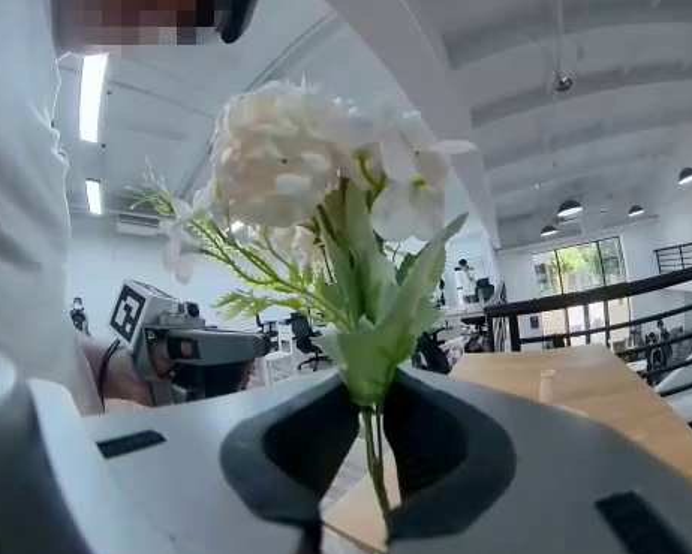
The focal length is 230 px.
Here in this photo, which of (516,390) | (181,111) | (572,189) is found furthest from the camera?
(572,189)

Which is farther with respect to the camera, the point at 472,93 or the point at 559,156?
the point at 559,156

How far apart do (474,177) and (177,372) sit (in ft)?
8.025

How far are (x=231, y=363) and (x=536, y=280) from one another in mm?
7567

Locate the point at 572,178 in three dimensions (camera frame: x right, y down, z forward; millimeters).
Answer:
(6037, -2566, 3958)

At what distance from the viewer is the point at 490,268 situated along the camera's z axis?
192.80 inches

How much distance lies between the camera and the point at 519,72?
1.724m

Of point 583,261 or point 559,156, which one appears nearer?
point 559,156

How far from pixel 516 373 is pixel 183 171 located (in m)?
4.779

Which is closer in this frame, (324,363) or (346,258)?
(346,258)

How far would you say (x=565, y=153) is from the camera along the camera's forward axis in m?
3.109

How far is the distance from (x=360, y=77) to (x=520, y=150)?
3592 mm

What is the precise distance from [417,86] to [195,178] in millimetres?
4044

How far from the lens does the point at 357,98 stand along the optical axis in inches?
95.16

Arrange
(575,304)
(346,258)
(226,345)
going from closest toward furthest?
(346,258) → (226,345) → (575,304)

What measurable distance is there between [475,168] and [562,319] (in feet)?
24.093

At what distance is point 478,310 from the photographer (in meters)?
2.585

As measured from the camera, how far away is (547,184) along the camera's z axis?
4.405 metres

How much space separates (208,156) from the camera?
9.673 feet

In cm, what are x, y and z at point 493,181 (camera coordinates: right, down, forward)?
(354.9, -229.1, 449.0)

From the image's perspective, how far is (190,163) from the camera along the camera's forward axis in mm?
3055

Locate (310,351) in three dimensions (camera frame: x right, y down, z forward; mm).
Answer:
(-638, 1324, 3981)

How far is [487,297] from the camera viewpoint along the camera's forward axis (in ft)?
11.072
